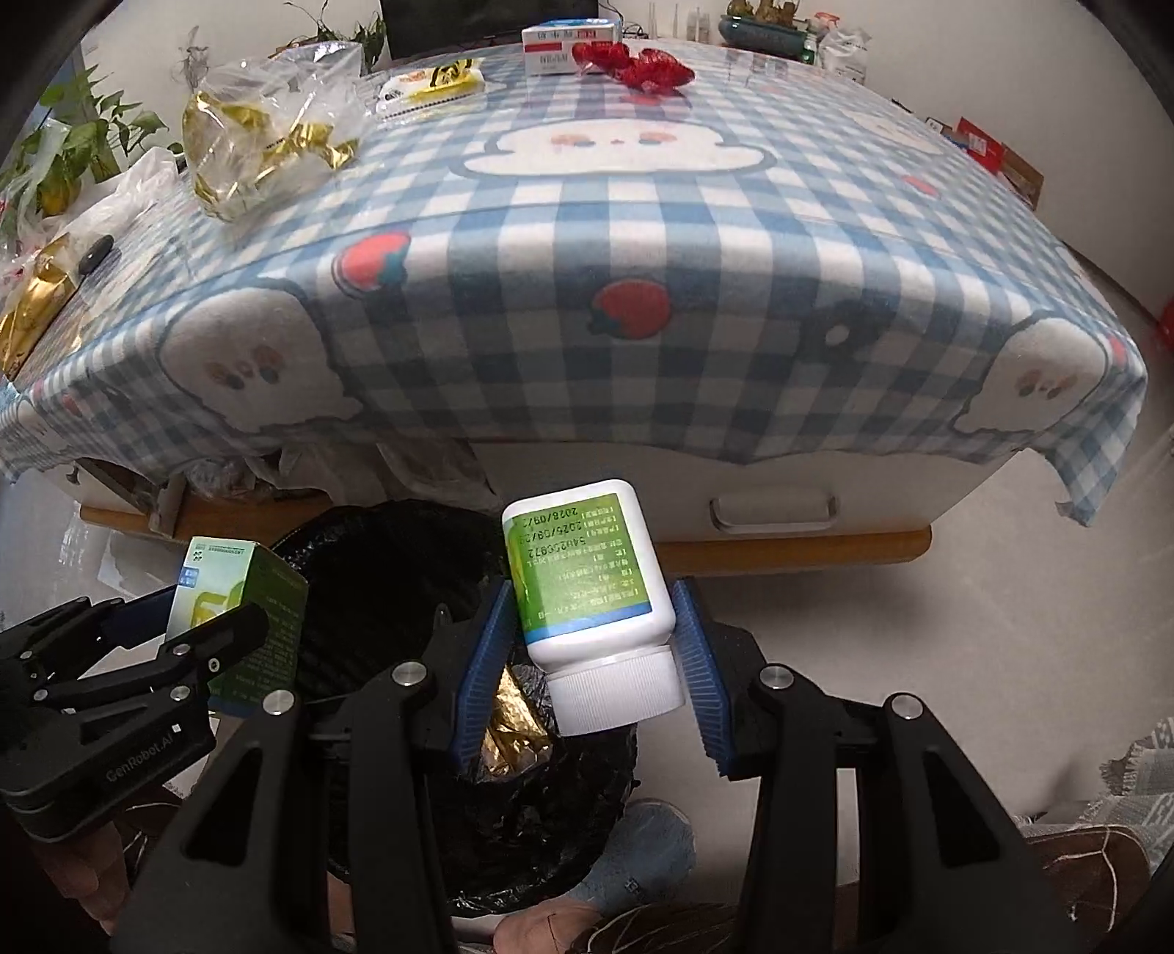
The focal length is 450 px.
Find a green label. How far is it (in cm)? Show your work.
Position in the image: (572, 558)
Endpoints: (514, 581), (633, 551)
Size in pixels = √((633 - 514)² + (581 - 551)²) = 123 px
Actual size ≈ 3.3 cm
Distance from the camera = focal length × actual size / size in pixels = 450 × 3.3 / 123 = 12.1 cm
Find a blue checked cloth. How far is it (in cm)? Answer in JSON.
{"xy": [748, 266], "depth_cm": 10.9}
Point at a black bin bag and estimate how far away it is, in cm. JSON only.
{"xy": [523, 839], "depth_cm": 21.3}
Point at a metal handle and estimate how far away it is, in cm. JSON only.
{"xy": [723, 525], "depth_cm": 30.4}
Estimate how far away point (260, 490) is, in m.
0.396
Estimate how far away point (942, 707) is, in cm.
42.9
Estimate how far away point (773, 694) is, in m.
0.070
